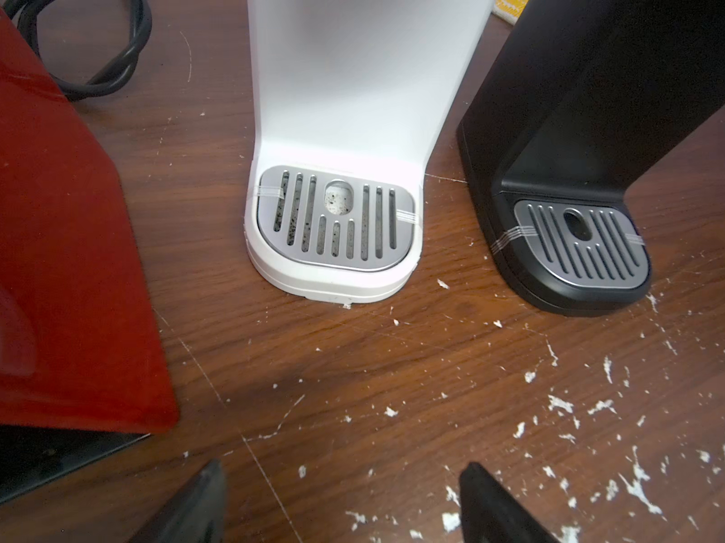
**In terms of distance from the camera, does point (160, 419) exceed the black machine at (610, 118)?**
no

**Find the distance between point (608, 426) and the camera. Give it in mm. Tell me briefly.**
About 202 millimeters from the camera.

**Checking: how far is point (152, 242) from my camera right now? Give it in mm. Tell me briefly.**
183 millimeters or so.

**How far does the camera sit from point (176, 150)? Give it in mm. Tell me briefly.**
About 220 millimeters.

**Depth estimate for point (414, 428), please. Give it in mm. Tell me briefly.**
I'd estimate 171 millimeters.

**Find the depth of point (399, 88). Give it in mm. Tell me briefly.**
Estimated at 182 millimeters.

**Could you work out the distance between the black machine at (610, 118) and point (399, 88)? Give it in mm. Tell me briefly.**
Roughly 138 millimeters in a straight line.

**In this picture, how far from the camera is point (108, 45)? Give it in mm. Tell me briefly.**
About 252 millimeters.

